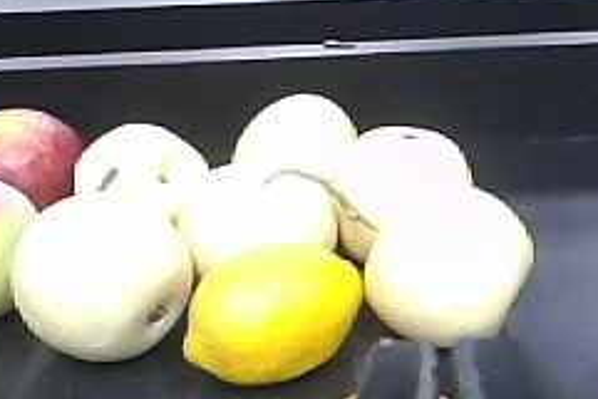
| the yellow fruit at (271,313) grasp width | 0.080 m |
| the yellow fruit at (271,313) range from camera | 0.574 m |
